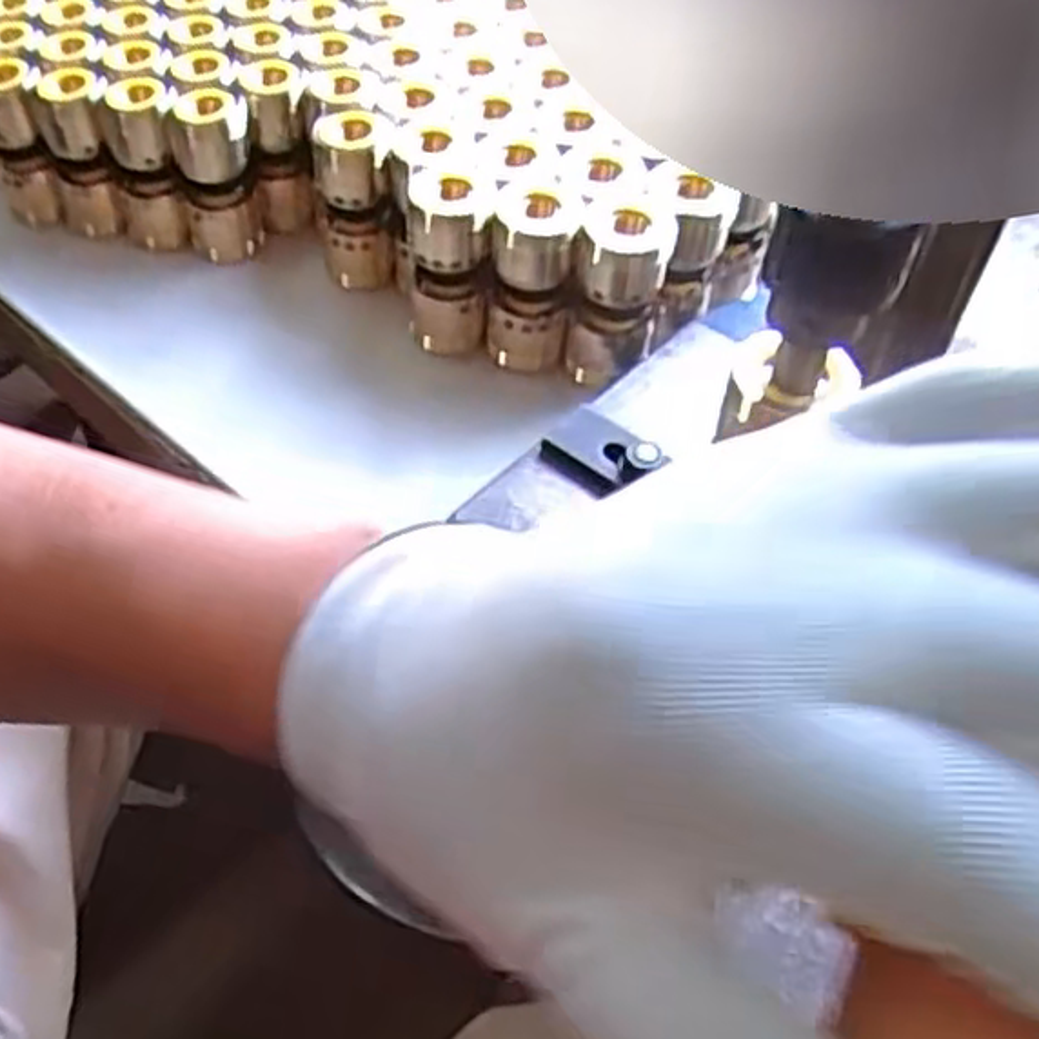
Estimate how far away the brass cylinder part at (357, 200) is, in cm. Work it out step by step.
Edge pixels: (342, 110), (364, 290)
Physical size ≈ 9.6 cm
Size in pixels = √((364 - 342)² + (290 - 110)²) = 181 px
Focal length ≈ 1130 px
Depth = focal length · physical size / size in pixels = 1130 · 9.6 / 181 = 59.9 cm
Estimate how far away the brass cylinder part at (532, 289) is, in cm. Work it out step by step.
Edge pixels: (539, 183), (518, 372)
Physical size ≈ 9.3 cm
Size in pixels = √((539 - 518)² + (372 - 183)²) = 190 px
Depth = focal length · physical size / size in pixels = 1130 · 9.3 / 190 = 55.3 cm
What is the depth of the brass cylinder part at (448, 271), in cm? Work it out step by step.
Edge pixels: (451, 163), (442, 356)
Physical size ≈ 9.6 cm
Size in pixels = √((451 - 442)² + (356 - 163)²) = 193 px
Depth = focal length · physical size / size in pixels = 1130 · 9.6 / 193 = 56.2 cm
